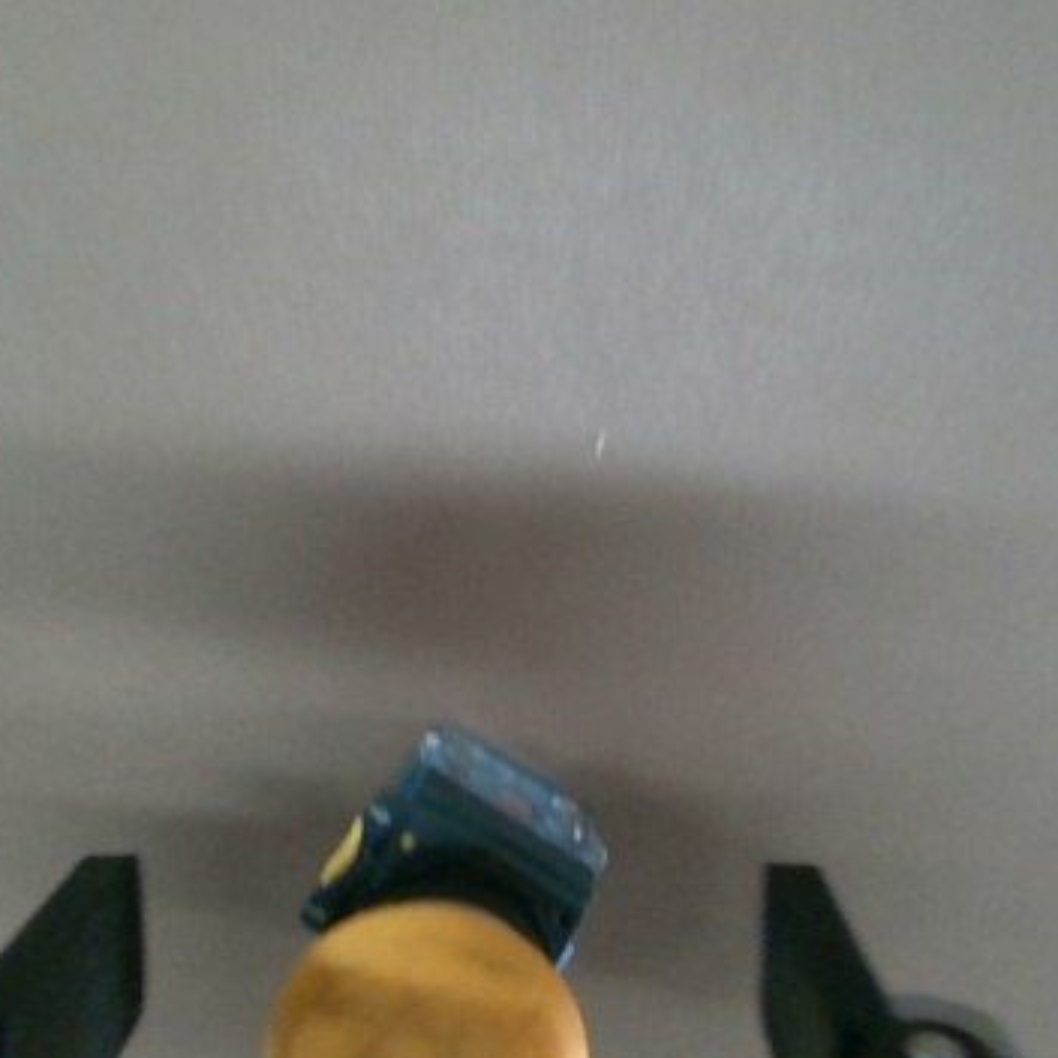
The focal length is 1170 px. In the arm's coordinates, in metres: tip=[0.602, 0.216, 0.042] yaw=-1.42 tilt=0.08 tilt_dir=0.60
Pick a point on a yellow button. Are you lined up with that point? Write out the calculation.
Yellow button: pixel (434, 1020)
Where the gripper would land: (463, 903)
Error right in the image ≈ 0.000 m
Error up in the image ≈ 0.000 m
Image right, in the arm's axes = (cos(yaw), sin(yaw)) = (cos(-1.42), sin(-1.42)) = (0.150, -0.989)
Image up, in the arm's axes = (-sin(yaw), cos(yaw)) = (0.989, 0.150)
Move = error right * image right + error up * image up = 0.000 * (0.150, -0.989) + 0.000 * (0.989, 0.150) = (0.000, 0.000) m
New position = tip + move = (0.602, 0.216) + (0.000, 0.000) = (0.602, 0.216) m
Length of the move = sqrt(0.000^2 + 0.000^2) = 0.000 m
Lined up (within 0.02 m)? 0.000 < 0.02, so yes
